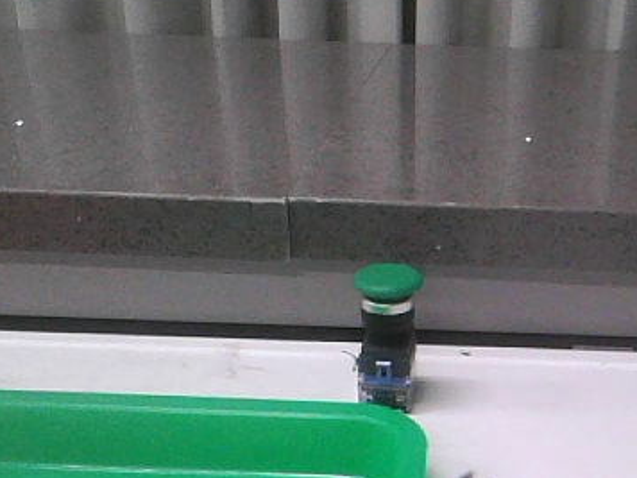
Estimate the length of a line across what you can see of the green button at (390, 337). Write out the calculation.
Physical size ≈ 2.9 cm
Opposite edges: (362, 337), (416, 337)
Size in the image = 416 - 362 = 54 px
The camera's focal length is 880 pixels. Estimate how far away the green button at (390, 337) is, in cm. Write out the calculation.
Distance from the camera = focal length * physical size / size in the image = 880 * 2.9 / 54 = 47.3 cm
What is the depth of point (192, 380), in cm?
51.8
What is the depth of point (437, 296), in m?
0.56
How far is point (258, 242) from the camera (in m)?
0.53
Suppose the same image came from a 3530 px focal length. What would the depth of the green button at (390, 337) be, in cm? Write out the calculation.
Distance from the camera = focal length * physical size / size in the image = 3530 * 2.9 / 54 = 189.6 cm
